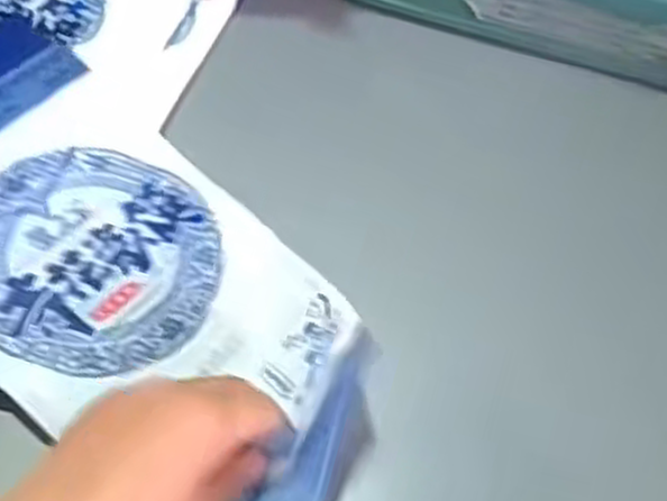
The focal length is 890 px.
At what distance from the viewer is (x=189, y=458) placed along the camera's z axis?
1.095 feet

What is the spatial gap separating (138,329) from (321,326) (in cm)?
8.8

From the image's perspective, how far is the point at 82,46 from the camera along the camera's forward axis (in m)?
0.498

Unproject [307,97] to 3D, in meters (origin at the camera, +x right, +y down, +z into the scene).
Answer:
(-0.018, -0.101, 0.600)

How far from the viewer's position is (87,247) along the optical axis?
17.58 inches

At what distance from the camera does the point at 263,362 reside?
43.4cm

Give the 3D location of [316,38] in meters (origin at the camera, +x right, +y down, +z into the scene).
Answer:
(-0.012, -0.135, 0.585)

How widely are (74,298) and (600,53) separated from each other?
0.332 metres

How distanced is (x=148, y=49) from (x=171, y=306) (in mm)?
167

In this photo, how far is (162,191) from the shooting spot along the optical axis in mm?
470

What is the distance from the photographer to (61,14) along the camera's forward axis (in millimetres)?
514

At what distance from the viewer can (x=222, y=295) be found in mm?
449

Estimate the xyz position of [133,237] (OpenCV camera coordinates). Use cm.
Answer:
(-10.2, -0.6, 45.4)

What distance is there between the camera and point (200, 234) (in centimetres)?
46.0

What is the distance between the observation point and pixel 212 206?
47.1 cm
